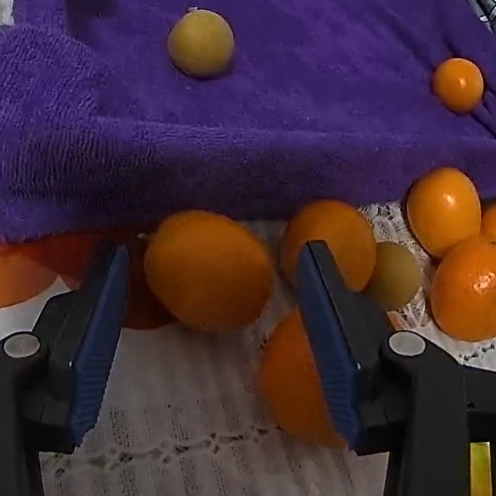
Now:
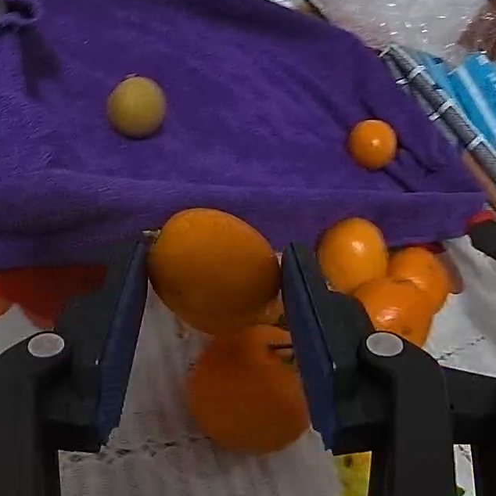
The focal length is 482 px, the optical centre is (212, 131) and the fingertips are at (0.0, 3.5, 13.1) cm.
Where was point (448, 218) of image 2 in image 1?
out of view
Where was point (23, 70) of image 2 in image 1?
[66, 5]
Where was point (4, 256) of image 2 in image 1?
[43, 222]
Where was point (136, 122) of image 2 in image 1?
[201, 61]
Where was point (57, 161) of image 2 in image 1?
[103, 108]
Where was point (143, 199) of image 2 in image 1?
[207, 150]
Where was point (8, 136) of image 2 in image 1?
[45, 80]
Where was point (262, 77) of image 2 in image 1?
[338, 11]
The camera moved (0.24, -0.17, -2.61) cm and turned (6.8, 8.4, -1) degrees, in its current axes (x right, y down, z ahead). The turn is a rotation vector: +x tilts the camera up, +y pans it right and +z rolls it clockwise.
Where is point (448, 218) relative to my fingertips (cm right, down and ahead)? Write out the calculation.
Same point in image 1: out of view, so can't triangulate
Depth by eye ≈ 29.3 cm
Right of the camera ≈ 15.9 cm
Down from the camera ≈ 5.9 cm
Offset = (right, down, depth) − fingertips = (15.9, 5.9, 29.3) − (0.0, 3.5, 13.1) = (15.9, 2.4, 16.2) cm
Between the fingers? no
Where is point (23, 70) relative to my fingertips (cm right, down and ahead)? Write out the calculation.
Same point in image 1: (66, 5)
Lens distortion: too large to triangulate
Depth by eye ≈ 16.9 cm
Right of the camera ≈ -7.0 cm
Down from the camera ≈ -2.3 cm
Offset = (right, down, depth) − fingertips = (-7.0, -2.3, 16.9) − (0.0, 3.5, 13.1) = (-7.0, -5.8, 3.8) cm
Between the fingers? no
